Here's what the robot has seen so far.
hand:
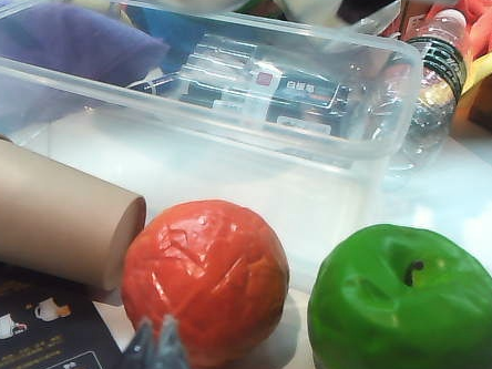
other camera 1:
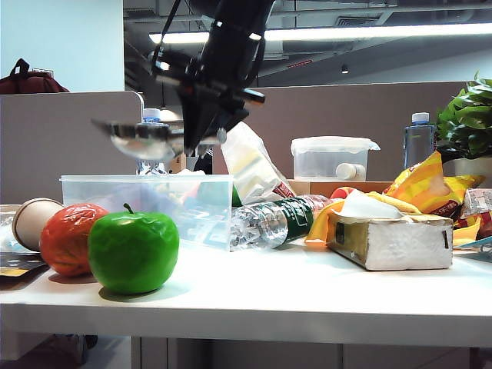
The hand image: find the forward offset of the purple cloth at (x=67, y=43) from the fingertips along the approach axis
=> 13.6 in
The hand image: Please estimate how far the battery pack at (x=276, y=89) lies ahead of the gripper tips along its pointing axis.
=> 13.1 in
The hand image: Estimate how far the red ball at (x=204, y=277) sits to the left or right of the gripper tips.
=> Right: 0.3 in
